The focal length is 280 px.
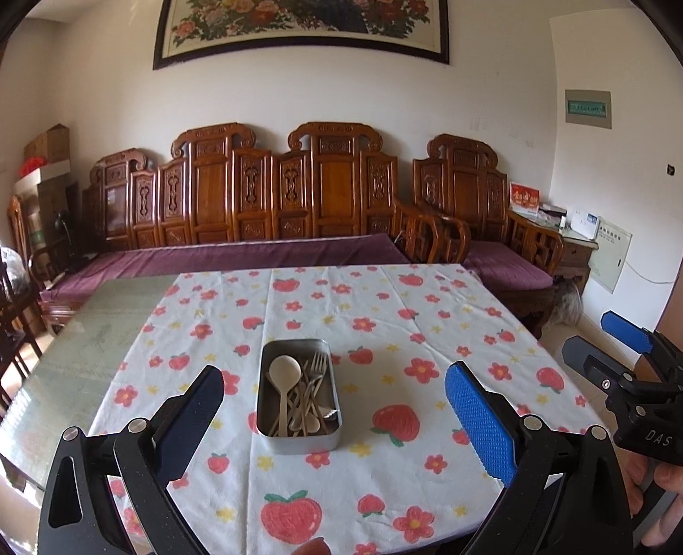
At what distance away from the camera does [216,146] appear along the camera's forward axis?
4.266 feet

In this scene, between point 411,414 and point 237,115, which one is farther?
point 237,115

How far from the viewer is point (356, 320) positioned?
65.4cm

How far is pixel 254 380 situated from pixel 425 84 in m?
1.732

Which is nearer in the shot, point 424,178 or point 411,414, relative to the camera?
point 411,414

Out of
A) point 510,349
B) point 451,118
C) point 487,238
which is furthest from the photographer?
point 487,238

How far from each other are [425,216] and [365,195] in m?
0.488

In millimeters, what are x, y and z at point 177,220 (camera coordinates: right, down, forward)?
(-944, -336, 1369)

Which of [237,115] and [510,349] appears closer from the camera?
[510,349]

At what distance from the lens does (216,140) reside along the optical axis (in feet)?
4.227

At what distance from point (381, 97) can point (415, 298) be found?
124.2 cm

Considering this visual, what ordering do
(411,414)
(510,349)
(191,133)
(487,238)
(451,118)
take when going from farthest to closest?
(487,238), (451,118), (191,133), (510,349), (411,414)

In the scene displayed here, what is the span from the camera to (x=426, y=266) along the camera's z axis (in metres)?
0.942

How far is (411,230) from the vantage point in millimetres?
1267

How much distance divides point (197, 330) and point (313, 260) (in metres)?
0.705

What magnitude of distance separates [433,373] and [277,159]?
1321mm

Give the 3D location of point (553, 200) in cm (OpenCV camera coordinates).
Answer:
(168.2, -62.7, 164.9)

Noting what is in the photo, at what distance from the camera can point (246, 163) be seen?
1359mm

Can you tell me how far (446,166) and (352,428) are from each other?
61.35 inches

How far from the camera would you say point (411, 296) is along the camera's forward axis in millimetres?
760

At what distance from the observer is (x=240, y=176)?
1.373m

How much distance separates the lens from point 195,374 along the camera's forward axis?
1.517 ft

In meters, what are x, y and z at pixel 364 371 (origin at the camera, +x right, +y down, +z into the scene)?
(0.045, 0.179, 0.506)
